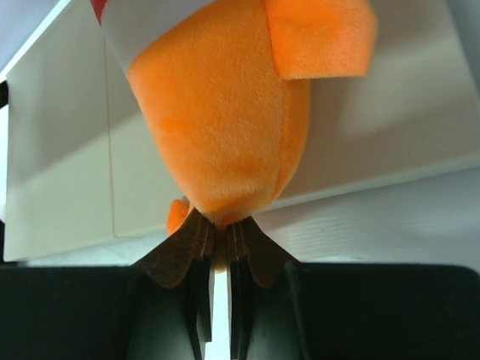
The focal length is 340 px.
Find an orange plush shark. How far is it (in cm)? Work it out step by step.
Pixel: (221, 43)
Edges: (136, 98), (374, 18)
Span in pixels = √((374 - 136)² + (98 - 18)²) = 251 px
Actual span ≈ 8.5 cm
Distance = focal length · actual span / span in pixels = 340 · 8.5 / 251 = 11.5 cm
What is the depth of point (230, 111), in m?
0.113
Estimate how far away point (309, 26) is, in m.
0.102
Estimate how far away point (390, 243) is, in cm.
15.3
